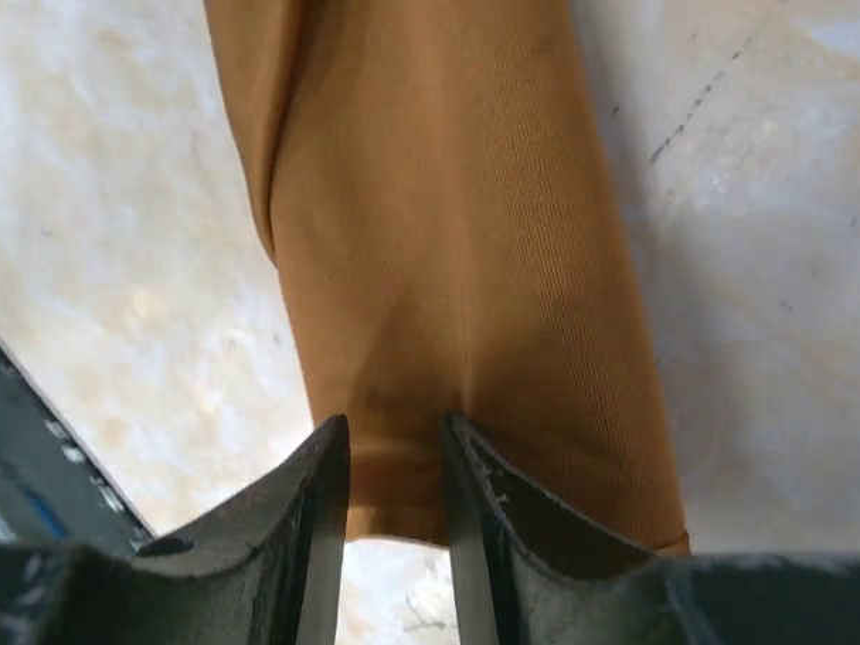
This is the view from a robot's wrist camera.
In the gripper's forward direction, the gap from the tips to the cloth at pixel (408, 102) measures 47 millimetres.
